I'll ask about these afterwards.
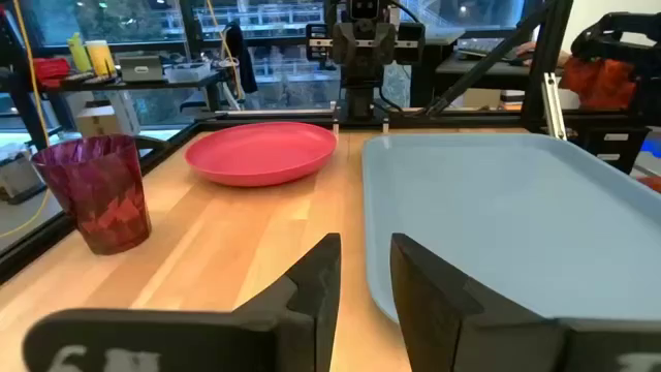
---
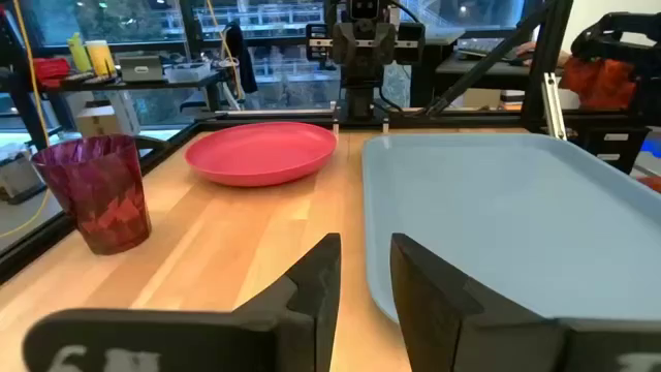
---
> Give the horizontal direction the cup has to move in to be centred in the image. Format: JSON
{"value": "right"}
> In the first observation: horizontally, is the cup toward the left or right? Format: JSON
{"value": "left"}
